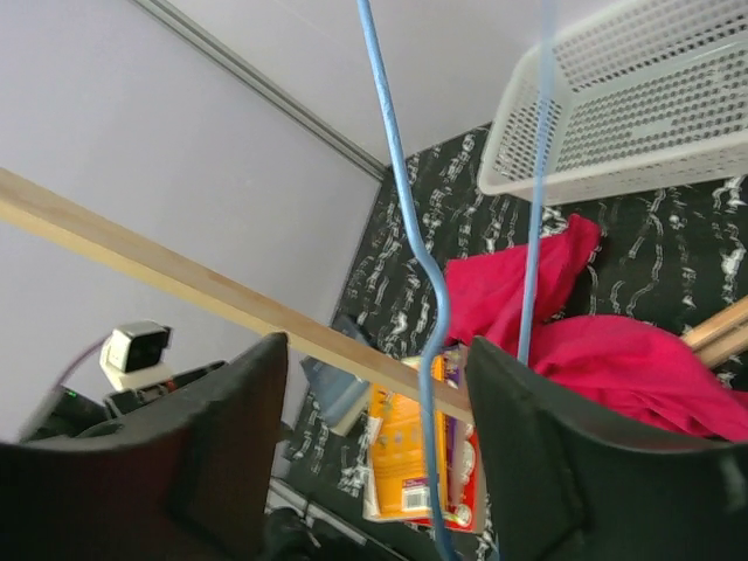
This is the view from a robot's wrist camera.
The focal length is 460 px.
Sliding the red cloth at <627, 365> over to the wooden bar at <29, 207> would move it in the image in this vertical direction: up.
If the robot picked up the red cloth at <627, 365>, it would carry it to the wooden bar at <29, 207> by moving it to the left in the frame.
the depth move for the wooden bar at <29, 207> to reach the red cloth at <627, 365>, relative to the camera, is farther
